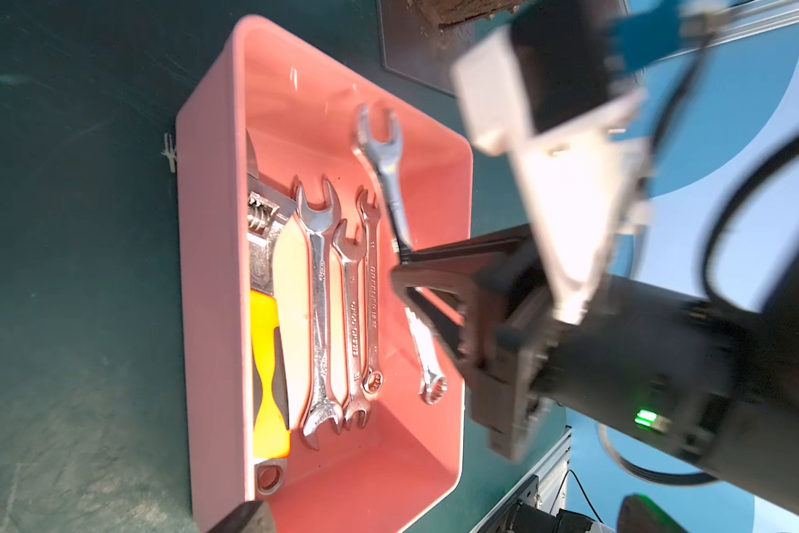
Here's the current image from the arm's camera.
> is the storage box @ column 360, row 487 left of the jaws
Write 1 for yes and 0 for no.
1
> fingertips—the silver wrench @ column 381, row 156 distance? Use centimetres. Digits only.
14.6
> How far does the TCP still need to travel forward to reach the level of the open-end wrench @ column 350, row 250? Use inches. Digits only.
7.1
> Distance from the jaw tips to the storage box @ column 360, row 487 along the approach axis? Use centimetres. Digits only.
9.7
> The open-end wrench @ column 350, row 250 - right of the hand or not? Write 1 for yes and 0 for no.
0
